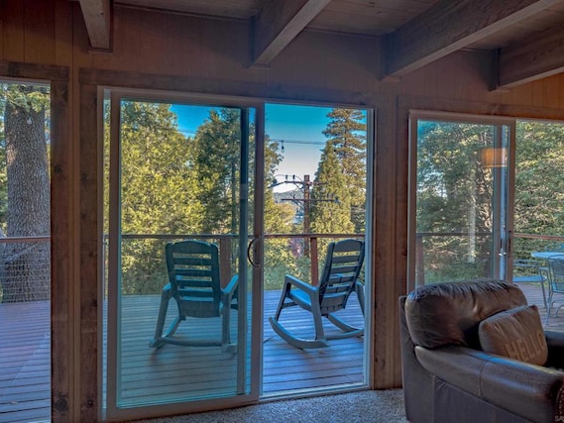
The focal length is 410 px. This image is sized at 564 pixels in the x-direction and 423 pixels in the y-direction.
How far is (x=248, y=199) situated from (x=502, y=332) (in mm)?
1578

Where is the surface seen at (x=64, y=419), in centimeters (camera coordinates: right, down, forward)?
(-123, 118, 232)

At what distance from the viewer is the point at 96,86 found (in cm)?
231

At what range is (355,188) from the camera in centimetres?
604

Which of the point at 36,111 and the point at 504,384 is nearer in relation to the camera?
the point at 504,384

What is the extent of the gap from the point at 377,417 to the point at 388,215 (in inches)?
50.5

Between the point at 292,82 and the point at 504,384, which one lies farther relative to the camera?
the point at 292,82

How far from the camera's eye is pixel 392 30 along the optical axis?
264 cm

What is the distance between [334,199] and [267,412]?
386cm

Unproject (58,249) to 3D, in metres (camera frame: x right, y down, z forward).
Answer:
(-1.25, 0.21, 2.29)

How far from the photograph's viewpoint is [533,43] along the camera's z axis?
2.66 m

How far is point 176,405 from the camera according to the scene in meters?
2.49

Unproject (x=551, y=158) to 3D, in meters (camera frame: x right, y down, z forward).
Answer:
(4.45, -0.87, 6.63)

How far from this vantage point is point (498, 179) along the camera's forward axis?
10.0 feet

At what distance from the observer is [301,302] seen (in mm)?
3847

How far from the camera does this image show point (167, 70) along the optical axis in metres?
2.41

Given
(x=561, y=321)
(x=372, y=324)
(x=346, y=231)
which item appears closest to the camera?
(x=372, y=324)

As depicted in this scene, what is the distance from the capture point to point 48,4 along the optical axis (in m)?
2.24

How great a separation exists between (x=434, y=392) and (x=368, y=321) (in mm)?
821

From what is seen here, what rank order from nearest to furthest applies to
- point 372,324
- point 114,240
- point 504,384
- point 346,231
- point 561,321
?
point 504,384
point 114,240
point 372,324
point 561,321
point 346,231

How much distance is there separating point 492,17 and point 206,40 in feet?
5.11

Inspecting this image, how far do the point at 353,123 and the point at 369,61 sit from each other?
3.32 metres
